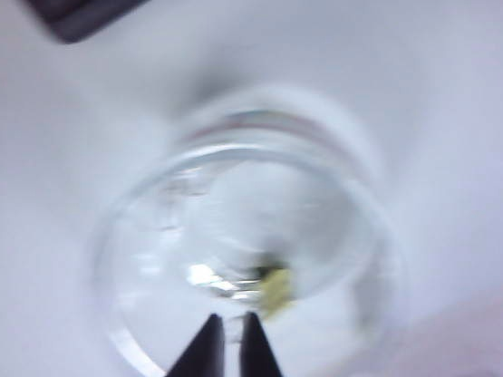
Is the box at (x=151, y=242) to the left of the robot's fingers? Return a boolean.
true
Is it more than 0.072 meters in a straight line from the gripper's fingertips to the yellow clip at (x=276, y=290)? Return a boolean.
true
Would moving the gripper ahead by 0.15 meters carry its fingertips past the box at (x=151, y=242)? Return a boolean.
true
